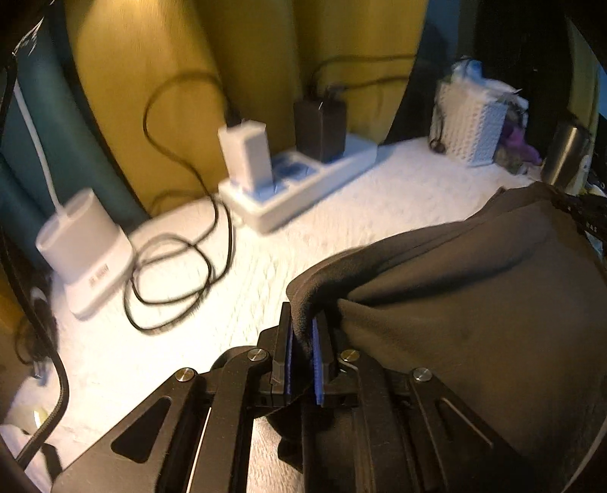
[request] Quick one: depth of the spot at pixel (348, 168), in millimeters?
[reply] 243 mm
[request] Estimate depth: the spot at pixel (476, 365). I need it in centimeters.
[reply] 9.9 cm
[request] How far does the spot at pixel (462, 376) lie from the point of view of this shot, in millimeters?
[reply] 97 mm
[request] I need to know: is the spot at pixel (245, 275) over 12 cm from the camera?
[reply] Yes
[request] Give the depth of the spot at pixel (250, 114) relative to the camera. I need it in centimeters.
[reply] 19.7 cm
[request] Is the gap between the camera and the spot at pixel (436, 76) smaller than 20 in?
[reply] Yes
